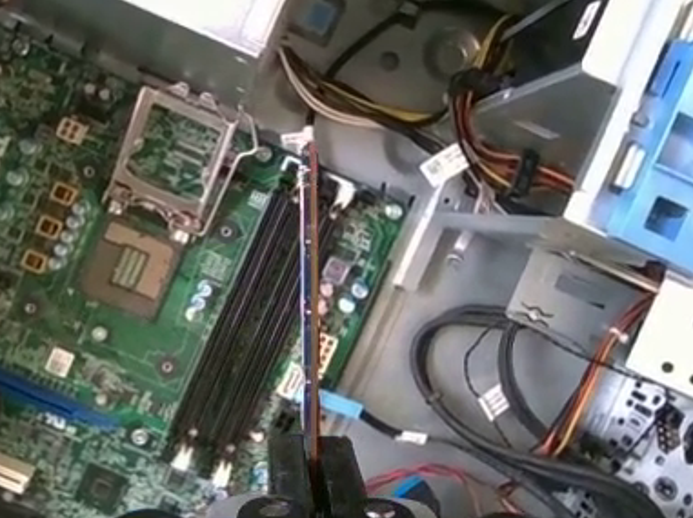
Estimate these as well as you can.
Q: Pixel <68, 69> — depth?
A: About 33.9 centimetres.
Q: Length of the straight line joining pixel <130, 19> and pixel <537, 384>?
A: About 27.8 centimetres.
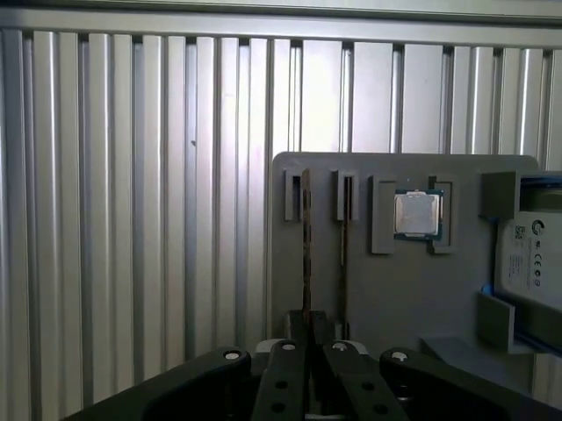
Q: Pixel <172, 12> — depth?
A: About 25.6 centimetres.
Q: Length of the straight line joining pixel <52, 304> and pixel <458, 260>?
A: About 31.5 centimetres.
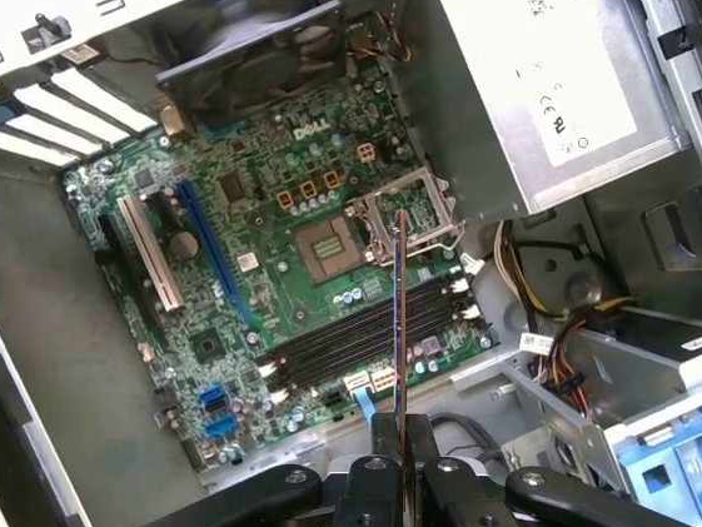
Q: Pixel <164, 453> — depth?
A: About 34.5 centimetres.
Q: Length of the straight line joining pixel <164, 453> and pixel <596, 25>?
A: About 36.2 centimetres.
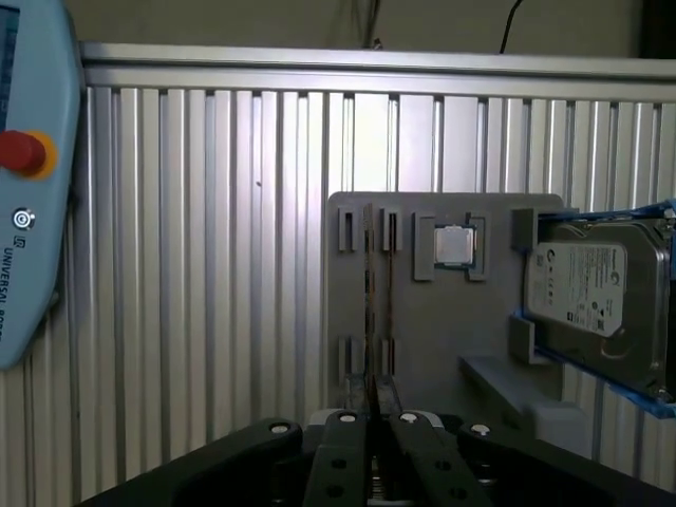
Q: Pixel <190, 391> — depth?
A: About 36.5 centimetres.
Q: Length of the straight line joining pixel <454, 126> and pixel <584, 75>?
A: About 12.4 centimetres.
